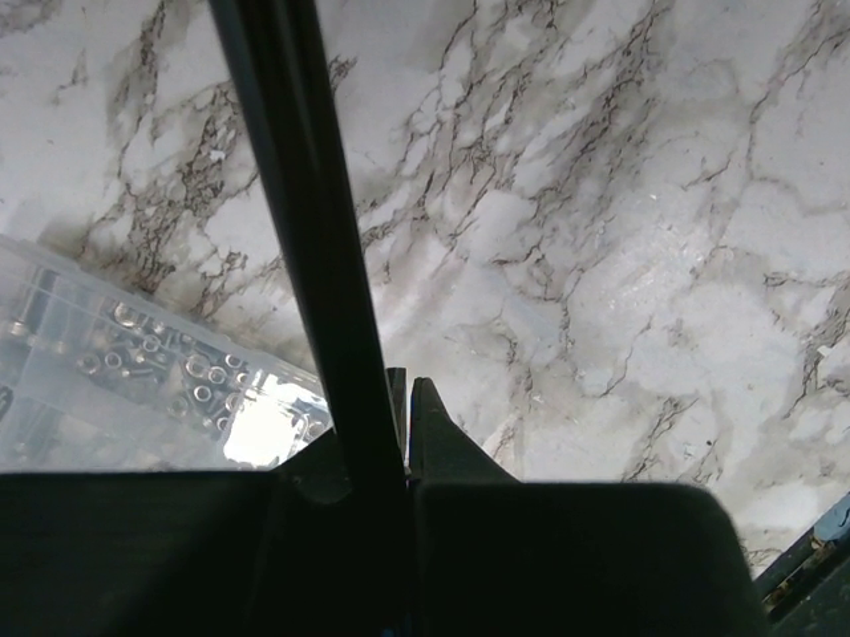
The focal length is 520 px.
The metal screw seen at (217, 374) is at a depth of 29.4 cm.
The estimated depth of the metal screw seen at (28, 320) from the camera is 28.4 cm.
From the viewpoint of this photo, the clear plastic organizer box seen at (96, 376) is 29.4 cm away.
